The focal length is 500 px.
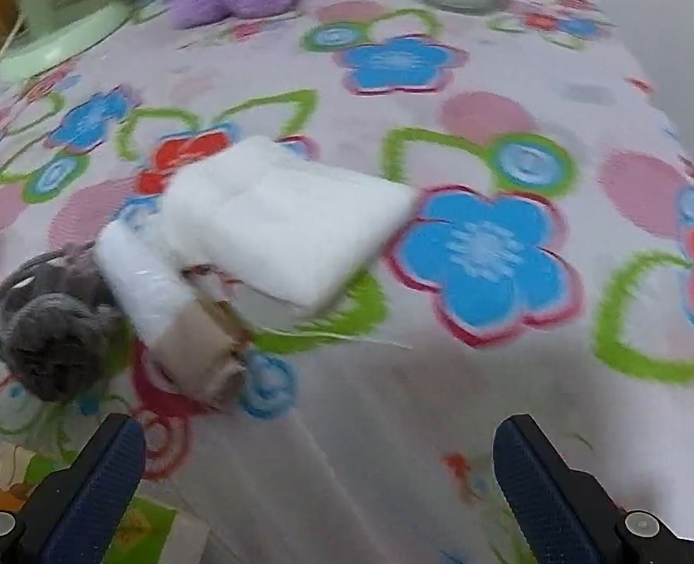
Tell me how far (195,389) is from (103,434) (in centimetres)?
6.8

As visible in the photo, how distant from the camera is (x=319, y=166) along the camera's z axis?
21.4 cm

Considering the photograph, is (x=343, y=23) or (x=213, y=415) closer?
(x=213, y=415)

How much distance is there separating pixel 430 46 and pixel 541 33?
9.5 centimetres

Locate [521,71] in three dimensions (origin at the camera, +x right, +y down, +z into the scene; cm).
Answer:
(11.6, -13.7, 29.3)

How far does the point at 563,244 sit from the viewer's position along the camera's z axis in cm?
20.0

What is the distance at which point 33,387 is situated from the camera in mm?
158

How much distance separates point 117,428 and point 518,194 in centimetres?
19.3

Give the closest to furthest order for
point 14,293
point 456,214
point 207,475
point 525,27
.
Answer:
point 207,475 → point 14,293 → point 456,214 → point 525,27

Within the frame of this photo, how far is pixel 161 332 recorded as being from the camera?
0.570 ft

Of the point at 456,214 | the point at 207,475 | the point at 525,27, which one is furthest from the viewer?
the point at 525,27

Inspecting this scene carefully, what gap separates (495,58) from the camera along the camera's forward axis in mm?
305

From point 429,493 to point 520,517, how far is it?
2.02 inches

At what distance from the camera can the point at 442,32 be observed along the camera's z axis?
0.337 m

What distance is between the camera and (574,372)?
0.539 ft

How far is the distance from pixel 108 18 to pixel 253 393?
47.8cm

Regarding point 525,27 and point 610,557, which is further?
point 525,27

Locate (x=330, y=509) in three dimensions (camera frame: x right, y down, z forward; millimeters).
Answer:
(-5, 70, 144)

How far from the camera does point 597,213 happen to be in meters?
0.210

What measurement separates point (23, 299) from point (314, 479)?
0.440ft

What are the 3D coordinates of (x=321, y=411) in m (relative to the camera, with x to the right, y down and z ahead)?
(-0.008, 0.044, 0.166)

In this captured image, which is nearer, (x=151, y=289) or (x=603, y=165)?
(x=151, y=289)

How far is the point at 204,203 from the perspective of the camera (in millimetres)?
194
